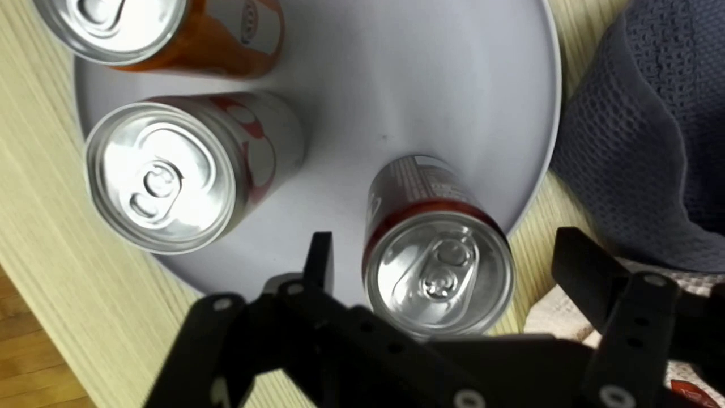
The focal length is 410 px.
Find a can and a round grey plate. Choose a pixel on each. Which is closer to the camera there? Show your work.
Can: pixel (436, 255), depth ~ 14.6 cm
Round grey plate: pixel (406, 77), depth ~ 22.9 cm
Comparison: 14.6 < 22.9
Closer to the camera: can
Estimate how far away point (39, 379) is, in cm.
120.0
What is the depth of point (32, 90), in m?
0.246
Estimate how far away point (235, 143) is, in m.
0.145
